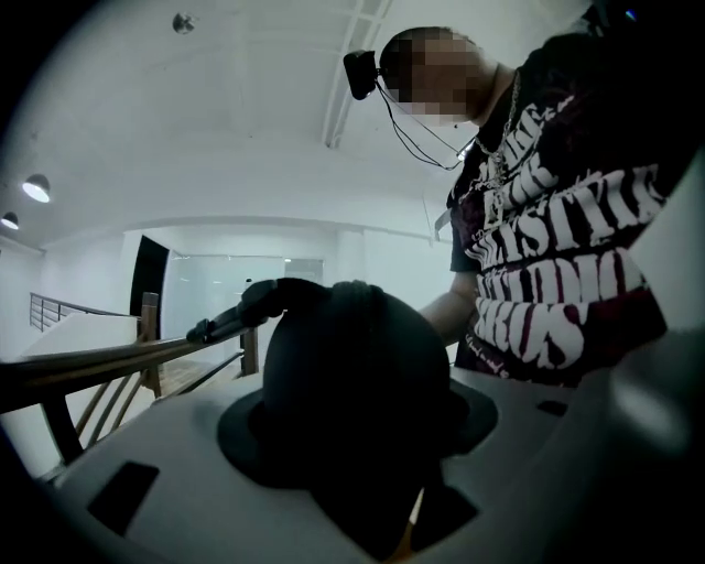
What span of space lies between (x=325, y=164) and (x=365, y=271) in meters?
1.52

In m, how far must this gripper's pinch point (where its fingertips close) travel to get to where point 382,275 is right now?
1.89

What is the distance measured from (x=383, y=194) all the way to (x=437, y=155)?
118.2 cm

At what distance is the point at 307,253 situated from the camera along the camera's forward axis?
11.667 ft

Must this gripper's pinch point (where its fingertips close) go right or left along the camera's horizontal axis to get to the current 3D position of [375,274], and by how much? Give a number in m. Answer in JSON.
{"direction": "right", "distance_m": 0.224}

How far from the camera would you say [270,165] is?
1701mm

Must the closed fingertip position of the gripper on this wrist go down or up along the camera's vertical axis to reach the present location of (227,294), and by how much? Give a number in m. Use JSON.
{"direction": "down", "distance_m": 0.236}

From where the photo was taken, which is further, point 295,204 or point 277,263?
point 277,263

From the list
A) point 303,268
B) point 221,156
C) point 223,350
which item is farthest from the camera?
point 303,268

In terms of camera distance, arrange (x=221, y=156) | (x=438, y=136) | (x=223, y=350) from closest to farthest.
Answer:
(x=221, y=156) → (x=438, y=136) → (x=223, y=350)

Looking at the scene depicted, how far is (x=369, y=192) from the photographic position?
205.0 cm

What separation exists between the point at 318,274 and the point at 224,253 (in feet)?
7.71

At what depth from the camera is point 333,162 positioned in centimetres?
196.4

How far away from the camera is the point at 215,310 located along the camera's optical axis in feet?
9.30

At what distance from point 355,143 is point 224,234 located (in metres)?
3.09

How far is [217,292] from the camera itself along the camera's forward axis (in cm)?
291.2

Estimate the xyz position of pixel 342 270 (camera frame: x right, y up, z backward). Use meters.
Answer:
(-0.252, 0.199, -3.151)

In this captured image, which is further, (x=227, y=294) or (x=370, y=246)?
(x=227, y=294)

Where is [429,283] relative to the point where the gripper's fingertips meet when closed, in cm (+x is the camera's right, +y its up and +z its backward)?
(99.9, 1.5, -205.6)

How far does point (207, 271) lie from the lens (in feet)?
9.49

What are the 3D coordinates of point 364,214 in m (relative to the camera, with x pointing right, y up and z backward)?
(0.108, 0.819, -1.960)

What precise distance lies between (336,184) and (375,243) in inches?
35.65

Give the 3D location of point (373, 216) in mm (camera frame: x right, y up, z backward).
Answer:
(234, 807, -1999)

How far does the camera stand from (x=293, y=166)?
178.9 cm

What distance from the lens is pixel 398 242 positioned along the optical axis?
82.91 inches

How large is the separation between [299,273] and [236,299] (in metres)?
1.73

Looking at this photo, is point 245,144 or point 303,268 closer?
point 245,144
